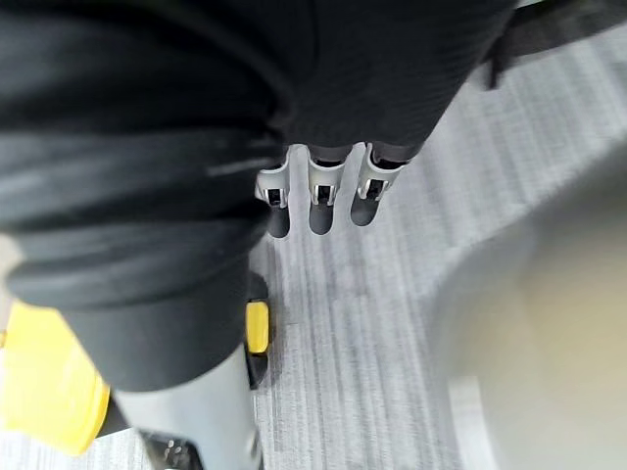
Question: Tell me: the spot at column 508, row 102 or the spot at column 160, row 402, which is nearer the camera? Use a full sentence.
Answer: Checking the spot at column 508, row 102 against the spot at column 160, row 402, the one with less depth is the spot at column 160, row 402.

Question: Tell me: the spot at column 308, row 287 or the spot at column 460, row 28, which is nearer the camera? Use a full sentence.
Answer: Checking the spot at column 308, row 287 against the spot at column 460, row 28, the one with less depth is the spot at column 460, row 28.

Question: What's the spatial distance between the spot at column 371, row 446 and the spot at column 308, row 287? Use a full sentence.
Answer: The spot at column 371, row 446 and the spot at column 308, row 287 are 334 mm apart.

